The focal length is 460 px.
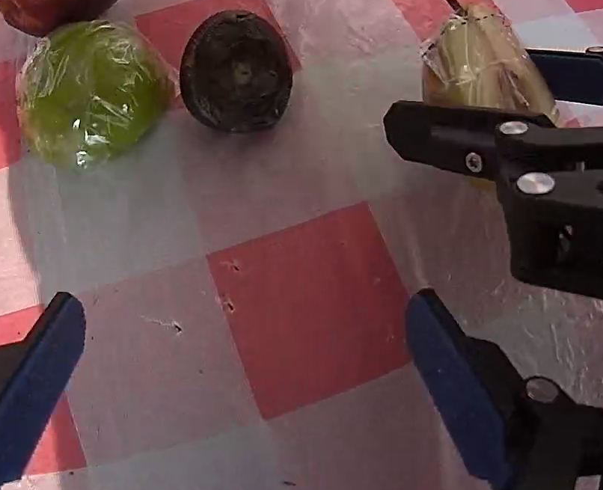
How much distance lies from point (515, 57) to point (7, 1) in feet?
0.614

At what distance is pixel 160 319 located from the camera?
139 millimetres

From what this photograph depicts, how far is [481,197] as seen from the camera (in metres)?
0.162

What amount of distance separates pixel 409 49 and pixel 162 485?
7.38 inches

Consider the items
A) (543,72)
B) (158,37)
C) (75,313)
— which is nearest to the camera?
(75,313)

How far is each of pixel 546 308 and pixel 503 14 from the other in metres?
0.143

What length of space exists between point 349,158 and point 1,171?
131 mm

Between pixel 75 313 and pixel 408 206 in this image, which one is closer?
pixel 75 313

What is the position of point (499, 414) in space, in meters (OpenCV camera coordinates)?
(0.034, 0.030, 0.071)

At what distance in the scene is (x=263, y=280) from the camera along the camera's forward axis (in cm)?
14.6

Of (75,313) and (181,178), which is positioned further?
(181,178)

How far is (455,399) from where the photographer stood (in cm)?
8.5

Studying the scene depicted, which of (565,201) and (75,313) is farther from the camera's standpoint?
(75,313)

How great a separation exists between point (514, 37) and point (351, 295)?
10.7 cm

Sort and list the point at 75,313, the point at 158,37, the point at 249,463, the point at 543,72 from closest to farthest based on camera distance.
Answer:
the point at 75,313
the point at 249,463
the point at 543,72
the point at 158,37

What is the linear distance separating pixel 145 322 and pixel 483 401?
0.336 feet

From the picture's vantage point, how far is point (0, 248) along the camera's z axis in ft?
0.454

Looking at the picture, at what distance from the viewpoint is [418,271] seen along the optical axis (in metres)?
0.152

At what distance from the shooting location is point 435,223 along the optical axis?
0.157m

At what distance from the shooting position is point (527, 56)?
14.3 cm

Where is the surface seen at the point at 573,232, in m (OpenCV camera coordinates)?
(0.050, -0.001, 0.074)

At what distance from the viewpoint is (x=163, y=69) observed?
0.149 meters

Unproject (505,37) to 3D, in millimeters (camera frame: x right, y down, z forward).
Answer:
(73, -68, 137)
